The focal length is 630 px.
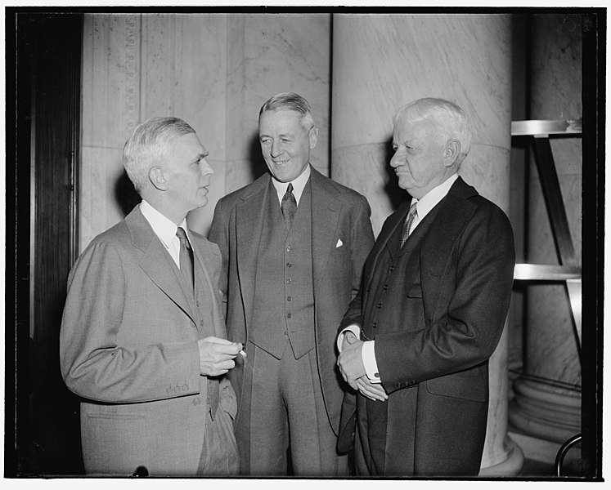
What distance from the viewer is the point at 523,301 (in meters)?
4.84

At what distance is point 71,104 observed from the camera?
9.86ft

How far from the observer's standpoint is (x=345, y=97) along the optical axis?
3.13 metres

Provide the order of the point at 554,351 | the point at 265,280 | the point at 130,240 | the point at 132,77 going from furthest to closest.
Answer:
the point at 554,351
the point at 132,77
the point at 265,280
the point at 130,240

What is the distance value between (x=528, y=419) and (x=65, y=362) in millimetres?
2893

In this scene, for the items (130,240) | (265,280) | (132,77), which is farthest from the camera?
(132,77)

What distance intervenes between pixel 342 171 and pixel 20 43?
1545 millimetres

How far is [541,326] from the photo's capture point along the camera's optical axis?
13.6 ft

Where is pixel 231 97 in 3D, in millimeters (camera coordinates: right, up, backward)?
(-419, 841, -3578)

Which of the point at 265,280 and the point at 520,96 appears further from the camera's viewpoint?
the point at 520,96

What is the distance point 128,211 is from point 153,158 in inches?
42.6

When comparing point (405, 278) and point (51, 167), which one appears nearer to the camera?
point (405, 278)

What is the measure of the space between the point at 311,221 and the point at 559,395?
208cm

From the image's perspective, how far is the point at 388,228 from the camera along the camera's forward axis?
2482 millimetres

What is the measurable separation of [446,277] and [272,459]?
109 centimetres

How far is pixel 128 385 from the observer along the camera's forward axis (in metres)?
2.09

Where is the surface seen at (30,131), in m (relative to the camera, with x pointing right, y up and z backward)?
(-1.13, 0.47, -2.57)

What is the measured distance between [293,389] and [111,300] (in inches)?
34.8

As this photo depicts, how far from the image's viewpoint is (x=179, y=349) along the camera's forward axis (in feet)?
7.00

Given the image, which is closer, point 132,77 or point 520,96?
point 132,77

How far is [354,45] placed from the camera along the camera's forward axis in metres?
3.08

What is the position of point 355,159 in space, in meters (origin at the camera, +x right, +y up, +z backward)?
(0.25, 0.42, -3.12)

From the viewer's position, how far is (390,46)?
293 cm
